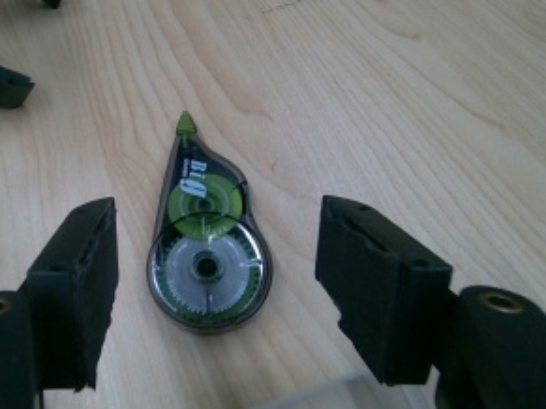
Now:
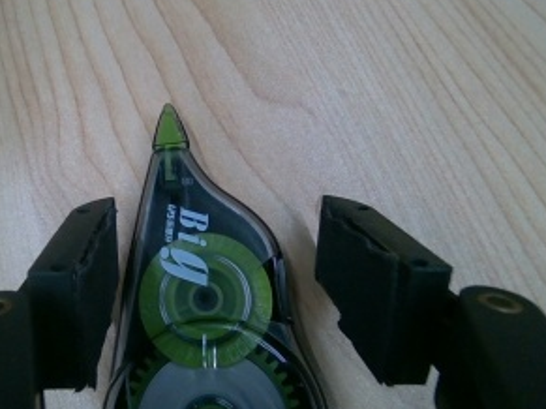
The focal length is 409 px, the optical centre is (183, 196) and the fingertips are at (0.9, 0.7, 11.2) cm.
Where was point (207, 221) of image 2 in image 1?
[206, 166]
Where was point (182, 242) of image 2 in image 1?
[192, 177]
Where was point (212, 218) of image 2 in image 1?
[209, 165]
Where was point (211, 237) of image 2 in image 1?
[208, 174]
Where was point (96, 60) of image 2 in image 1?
[143, 92]
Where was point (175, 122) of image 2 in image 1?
[189, 119]
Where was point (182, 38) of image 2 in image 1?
[194, 80]
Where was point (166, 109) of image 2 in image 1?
[183, 113]
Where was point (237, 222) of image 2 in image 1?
[223, 168]
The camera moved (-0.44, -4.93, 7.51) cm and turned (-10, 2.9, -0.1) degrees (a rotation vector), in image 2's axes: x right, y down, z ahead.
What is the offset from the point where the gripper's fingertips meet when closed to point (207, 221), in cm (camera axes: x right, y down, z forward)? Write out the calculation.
In image 1: (206, 166)
Lens distortion: small
With the camera's turn undone = (206, 166) rotated by (10, -2.9, 0.1) degrees = (186, 93)
Parallax in y = 93 - 221 = -128 px
Pixels from centre = 93 - 196 = -103 px
Depth = (focal length * move down - pixels from centre * move ahead) / parallax = (409 * (-4.93) - (-103) * 7.51) / (-128) = (-2016.37 - (-773.53)) / (-128) = -1242.84 / (-128) = 9.7 cm
Right of the camera = (x - centre x) * depth / focal length = (207 - 183) * 9.7 / 409 = 0.6 cm
Down from the camera = (y - centre y) * depth / focal length = (221 - 196) * 9.7 / 409 = 0.6 cm
Offset = (right, down, depth) - fingertips = (0.6, 0.6, 9.7) - (0.9, 0.7, 11.2) = (-0.3, -0.1, -1.5) cm
Would the fingertips close on that exact spot? yes
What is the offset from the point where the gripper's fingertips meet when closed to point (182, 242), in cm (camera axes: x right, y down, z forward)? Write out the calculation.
In image 1: (192, 177)
Lens distortion: small
With the camera's turn undone = (192, 177) rotated by (10, -2.9, 0.1) degrees = (171, 104)
Parallax in y = 104 - 242 = -138 px
Pixels from centre = 104 - 196 = -92 px
Depth = (focal length * move down - pixels from centre * move ahead) / parallax = (409 * (-4.93) - (-92) * 7.51) / (-138) = (-2016.37 - (-690.92)) / (-138) = -1325.45 / (-138) = 9.6 cm
Right of the camera = (x - centre x) * depth / focal length = (182 - 183) * 9.6 / 409 = 0.0 cm
Down from the camera = (y - centre y) * depth / focal length = (242 - 196) * 9.6 / 409 = 1.1 cm
Offset = (right, down, depth) - fingertips = (0.0, 1.1, 9.6) - (0.9, 0.7, 11.2) = (-0.9, 0.4, -1.6) cm
Would the fingertips close on that exact spot? yes
